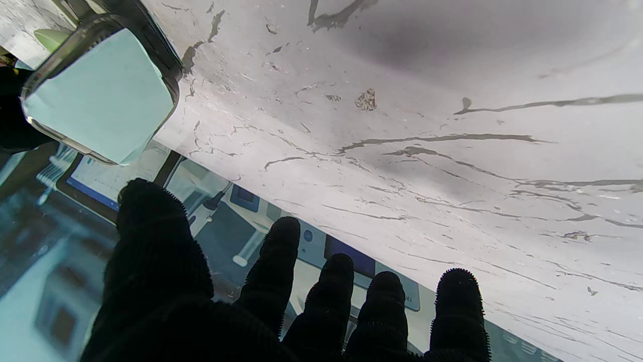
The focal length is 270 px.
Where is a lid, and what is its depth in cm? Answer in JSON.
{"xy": [100, 91], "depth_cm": 14.0}
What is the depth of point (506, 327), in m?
0.37
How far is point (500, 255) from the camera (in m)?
0.19
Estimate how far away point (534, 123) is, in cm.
8.7
